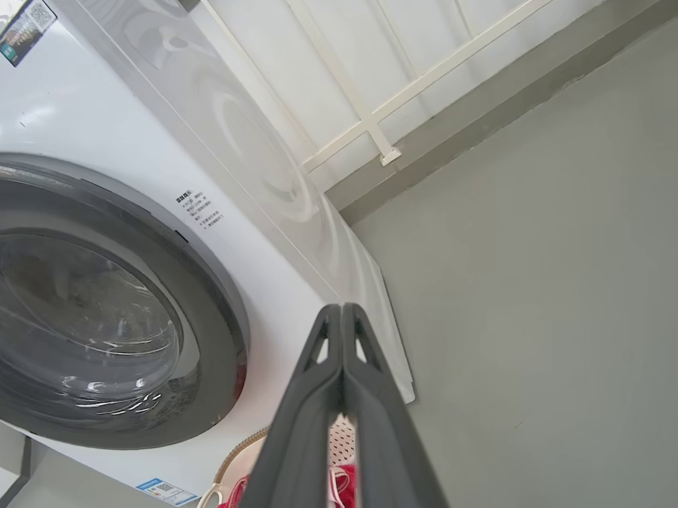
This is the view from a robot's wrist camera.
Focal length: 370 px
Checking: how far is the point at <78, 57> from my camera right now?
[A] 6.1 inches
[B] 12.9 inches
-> B
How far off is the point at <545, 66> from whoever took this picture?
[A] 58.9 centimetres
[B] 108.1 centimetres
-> B
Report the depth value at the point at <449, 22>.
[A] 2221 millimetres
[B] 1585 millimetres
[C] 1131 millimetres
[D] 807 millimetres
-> C
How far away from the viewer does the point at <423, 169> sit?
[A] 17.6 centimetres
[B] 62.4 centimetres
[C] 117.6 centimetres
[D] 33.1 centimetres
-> C
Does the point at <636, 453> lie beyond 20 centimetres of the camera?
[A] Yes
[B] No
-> A
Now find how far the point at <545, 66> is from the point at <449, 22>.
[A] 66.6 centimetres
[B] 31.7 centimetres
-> B
